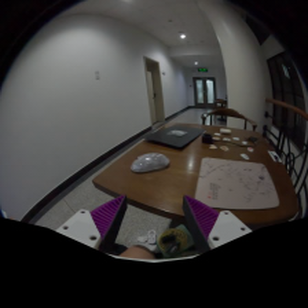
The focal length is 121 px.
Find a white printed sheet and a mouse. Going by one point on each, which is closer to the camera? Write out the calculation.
White printed sheet: at (237, 182), depth ≈ 25.2 cm
Mouse: at (150, 162), depth ≈ 36.4 cm
Compare the depths: 25.2 < 36.4
Closer: white printed sheet
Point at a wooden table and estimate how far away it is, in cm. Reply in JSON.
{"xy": [179, 186], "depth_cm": 28.2}
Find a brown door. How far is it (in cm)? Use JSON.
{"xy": [156, 91], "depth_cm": 353.4}
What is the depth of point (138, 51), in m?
2.16
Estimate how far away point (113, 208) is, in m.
0.11
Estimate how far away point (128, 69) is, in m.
2.08
